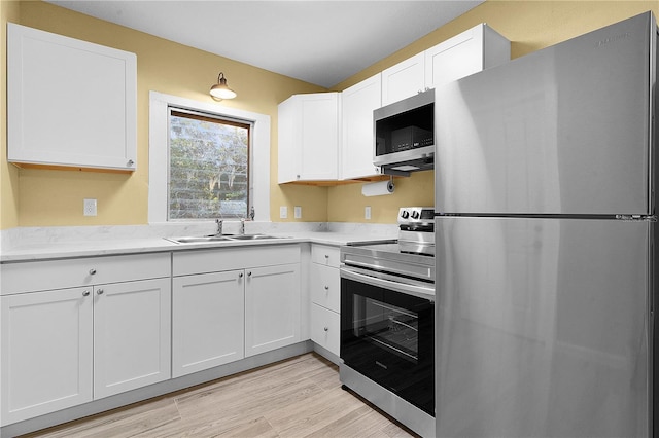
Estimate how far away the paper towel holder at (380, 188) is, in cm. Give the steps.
Edge pixels: (361, 191), (394, 186)
Actual size ≈ 29.5 cm
Apparent size = √((394 − 361)² + (191 − 186)²) = 33 px
Focal length ≈ 330 px
Depth = focal length × actual size ÷ apparent size = 330 × 29.5 ÷ 33 = 295.0 cm
